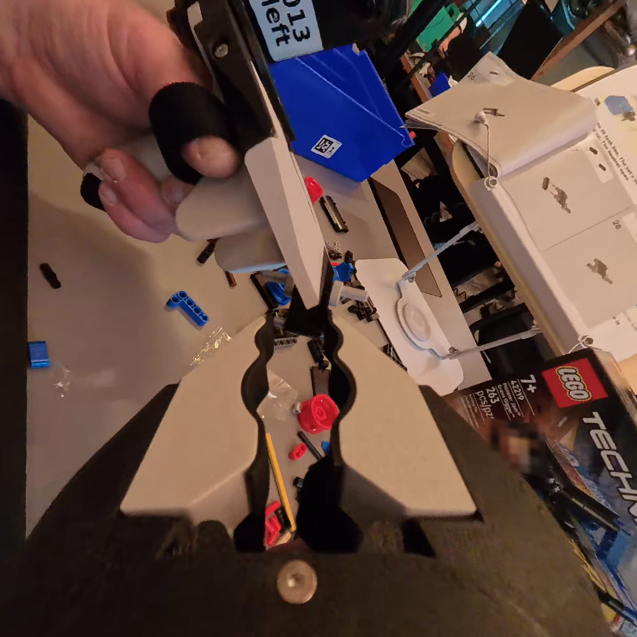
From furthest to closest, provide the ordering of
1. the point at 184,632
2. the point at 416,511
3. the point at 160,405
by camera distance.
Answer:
1. the point at 160,405
2. the point at 416,511
3. the point at 184,632

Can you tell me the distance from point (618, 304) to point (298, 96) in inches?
16.65

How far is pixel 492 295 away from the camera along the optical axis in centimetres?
201.6

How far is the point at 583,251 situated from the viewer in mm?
381

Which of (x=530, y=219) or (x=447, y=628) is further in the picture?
(x=530, y=219)

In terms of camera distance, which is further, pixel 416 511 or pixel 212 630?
pixel 416 511

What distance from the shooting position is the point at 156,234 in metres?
0.198

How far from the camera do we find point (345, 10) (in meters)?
0.185

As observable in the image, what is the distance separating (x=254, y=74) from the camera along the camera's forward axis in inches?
5.35

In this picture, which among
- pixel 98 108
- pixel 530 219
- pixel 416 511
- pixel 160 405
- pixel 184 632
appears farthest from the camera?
pixel 530 219

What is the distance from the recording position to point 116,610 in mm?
41

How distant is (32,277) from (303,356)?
0.702 ft

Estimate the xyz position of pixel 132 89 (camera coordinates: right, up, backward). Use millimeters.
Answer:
(-83, 101, -155)

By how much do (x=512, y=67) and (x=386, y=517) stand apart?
238.1cm

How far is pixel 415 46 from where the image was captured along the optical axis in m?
2.478

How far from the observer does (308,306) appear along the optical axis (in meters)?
0.138

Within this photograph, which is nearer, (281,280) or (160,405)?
(160,405)

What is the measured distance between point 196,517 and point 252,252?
138 millimetres

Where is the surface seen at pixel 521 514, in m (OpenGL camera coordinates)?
(0.038, -0.037, -0.061)

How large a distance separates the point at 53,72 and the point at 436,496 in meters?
0.236

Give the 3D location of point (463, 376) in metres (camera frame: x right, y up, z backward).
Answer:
(0.235, -0.099, -0.555)

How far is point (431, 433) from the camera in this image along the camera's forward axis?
0.079 meters

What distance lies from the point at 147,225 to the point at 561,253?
0.400m
